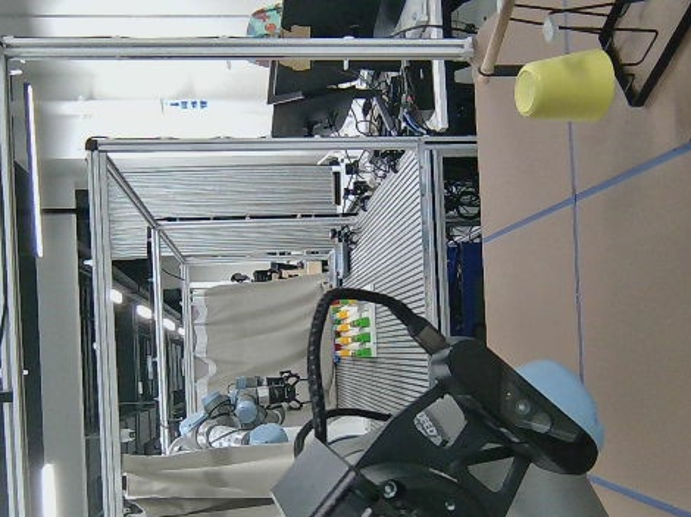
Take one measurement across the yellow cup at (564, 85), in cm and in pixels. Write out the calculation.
True span ≈ 6.5 cm
Edge pixels: (559, 57), (570, 119)
Span in the image = √((570 - 559)² + (119 - 57)²) = 63 px
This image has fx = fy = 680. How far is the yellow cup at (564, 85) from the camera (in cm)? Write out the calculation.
Distance from the camera = focal length · true span / span in the image = 680 · 6.5 / 63 = 70.2 cm
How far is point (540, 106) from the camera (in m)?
0.726
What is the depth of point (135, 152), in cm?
190.7
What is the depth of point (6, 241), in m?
1.269
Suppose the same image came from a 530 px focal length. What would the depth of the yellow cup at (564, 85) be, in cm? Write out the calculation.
Distance from the camera = focal length · true span / span in the image = 530 · 6.5 / 63 = 54.7 cm
